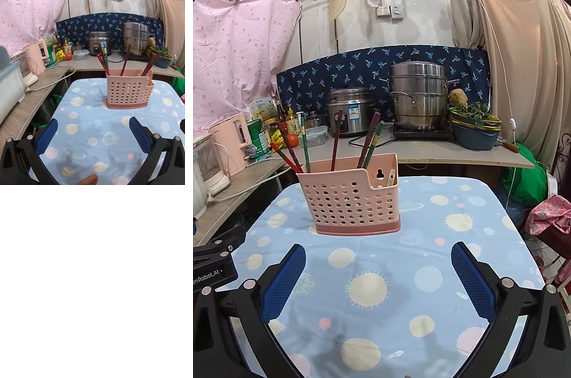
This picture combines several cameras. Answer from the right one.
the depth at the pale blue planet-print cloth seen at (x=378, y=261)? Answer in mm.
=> 297 millimeters
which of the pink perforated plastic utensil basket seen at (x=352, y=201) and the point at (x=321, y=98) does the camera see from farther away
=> The point at (x=321, y=98)
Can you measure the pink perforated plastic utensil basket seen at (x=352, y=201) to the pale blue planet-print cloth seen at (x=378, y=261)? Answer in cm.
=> 11.9 centimeters
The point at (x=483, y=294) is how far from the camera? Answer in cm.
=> 6.1 centimeters
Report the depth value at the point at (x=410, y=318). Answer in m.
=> 0.203 meters
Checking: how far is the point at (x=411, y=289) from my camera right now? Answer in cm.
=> 24.4 centimeters
